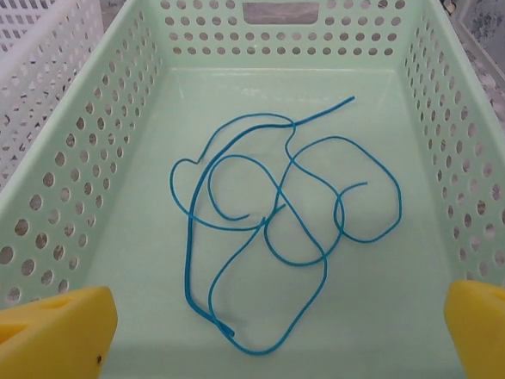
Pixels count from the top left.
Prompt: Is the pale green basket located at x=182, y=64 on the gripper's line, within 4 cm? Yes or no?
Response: No.

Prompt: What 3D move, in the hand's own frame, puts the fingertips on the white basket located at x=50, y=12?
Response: Left 15.0 cm, up 7.4 cm, forward 17.5 cm.

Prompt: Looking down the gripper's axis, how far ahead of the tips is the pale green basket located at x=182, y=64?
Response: 28.5 cm.

